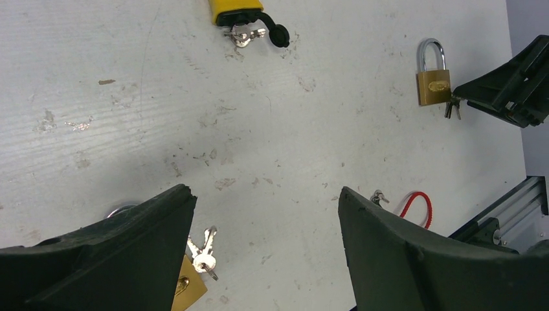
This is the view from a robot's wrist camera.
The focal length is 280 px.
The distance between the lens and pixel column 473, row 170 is 19.9 in.
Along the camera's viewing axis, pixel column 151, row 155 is 10.1 in out.
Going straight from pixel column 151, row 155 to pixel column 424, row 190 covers 15.7 in.
